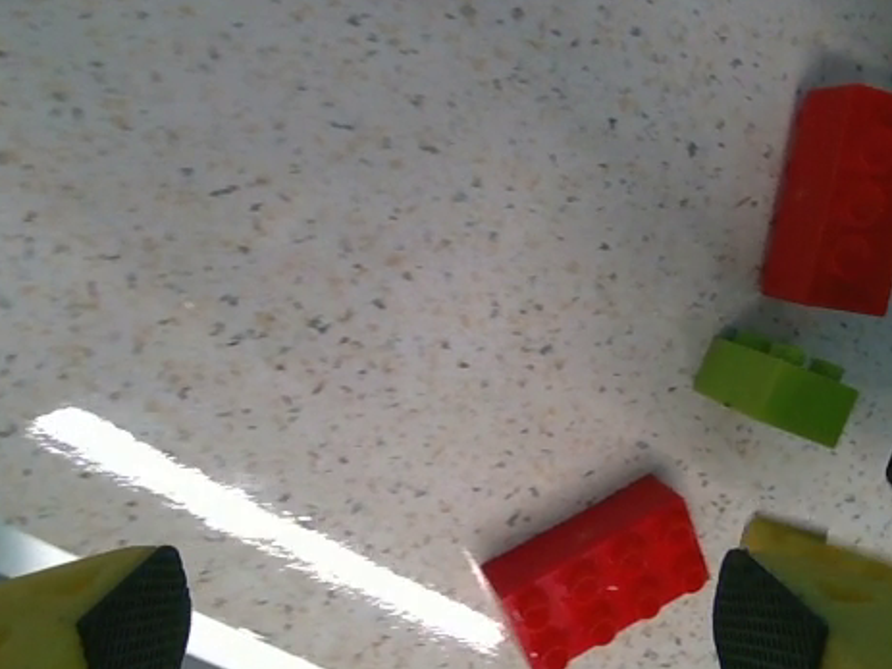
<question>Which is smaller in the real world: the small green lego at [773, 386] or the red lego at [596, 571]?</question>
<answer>the small green lego</answer>
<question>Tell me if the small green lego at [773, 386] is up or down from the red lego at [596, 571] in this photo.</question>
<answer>up</answer>
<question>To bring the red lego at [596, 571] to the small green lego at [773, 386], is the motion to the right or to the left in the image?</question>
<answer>right</answer>
